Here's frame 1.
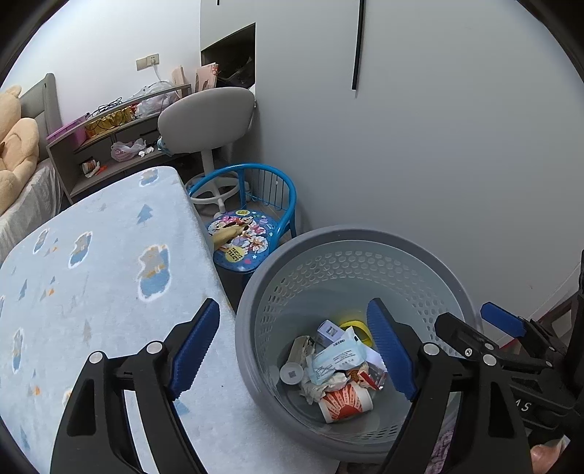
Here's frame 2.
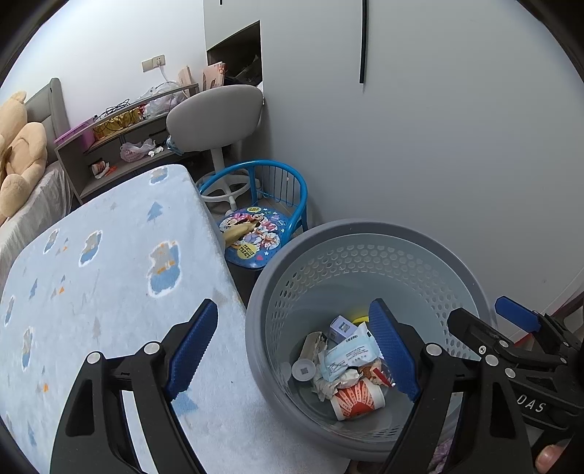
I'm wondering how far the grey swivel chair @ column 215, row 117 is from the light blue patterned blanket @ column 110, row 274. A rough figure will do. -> around 608 mm
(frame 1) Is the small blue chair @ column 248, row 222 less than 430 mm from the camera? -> no
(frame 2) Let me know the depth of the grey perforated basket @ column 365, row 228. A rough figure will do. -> around 270 mm
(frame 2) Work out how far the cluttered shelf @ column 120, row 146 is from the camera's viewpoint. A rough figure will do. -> around 868 mm
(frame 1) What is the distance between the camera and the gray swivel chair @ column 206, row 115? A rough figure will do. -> around 602 mm
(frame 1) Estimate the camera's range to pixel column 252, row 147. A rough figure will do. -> around 893 mm
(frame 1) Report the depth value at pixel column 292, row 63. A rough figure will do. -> around 461 mm
